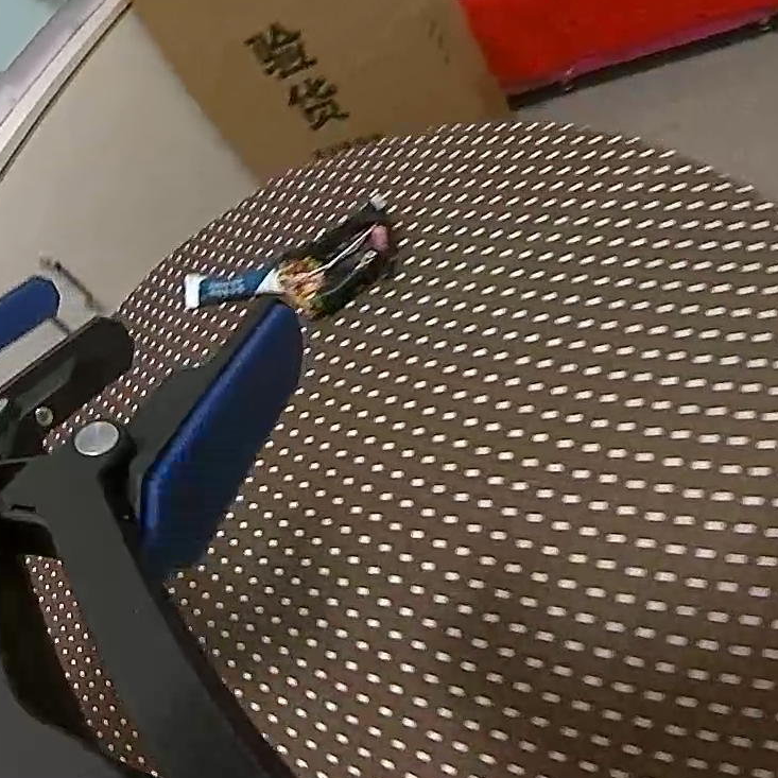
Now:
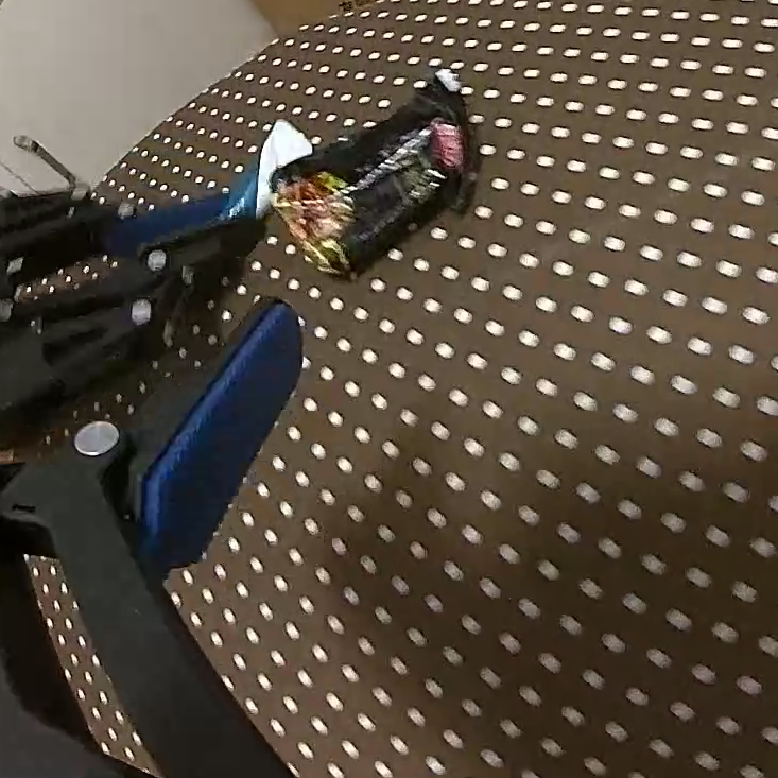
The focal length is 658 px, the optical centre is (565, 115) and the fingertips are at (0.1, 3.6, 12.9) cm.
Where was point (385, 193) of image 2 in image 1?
[343, 268]
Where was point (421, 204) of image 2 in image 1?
[363, 271]
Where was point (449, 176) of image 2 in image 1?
[379, 254]
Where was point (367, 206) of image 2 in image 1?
[333, 275]
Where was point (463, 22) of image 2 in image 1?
[419, 166]
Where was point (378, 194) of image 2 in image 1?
[339, 268]
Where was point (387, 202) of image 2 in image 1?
[344, 272]
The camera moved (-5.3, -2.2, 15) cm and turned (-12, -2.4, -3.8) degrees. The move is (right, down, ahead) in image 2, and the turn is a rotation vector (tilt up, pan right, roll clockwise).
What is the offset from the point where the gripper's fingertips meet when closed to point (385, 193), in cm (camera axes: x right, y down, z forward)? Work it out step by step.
Same point in image 1: (343, 268)
Lens distortion: too large to triangulate
Estimated depth ≈ 21.1 cm
Right of the camera ≈ -5.9 cm
Down from the camera ≈ 2.6 cm
Offset = (right, down, depth) - fingertips = (-5.9, 2.6, 21.1) - (0.1, 3.6, 12.9) = (-6.0, -1.0, 8.2) cm
Would the fingertips close on that exact spot? no
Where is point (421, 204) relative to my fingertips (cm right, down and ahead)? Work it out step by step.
Same point in image 1: (363, 271)
Lens distortion: too large to triangulate
Estimated depth ≈ 21.2 cm
Right of the camera = (x - centre x) * depth / focal length = (421 - 565) * 21.2 / 658 = -4.6 cm
Down from the camera = (y - centre y) * depth / focal length = (204 - 115) * 21.2 / 658 = 2.9 cm
Offset = (right, down, depth) - fingertips = (-4.6, 2.9, 21.2) - (0.1, 3.6, 12.9) = (-4.7, -0.7, 8.3) cm
Would the fingertips close on that exact spot? no
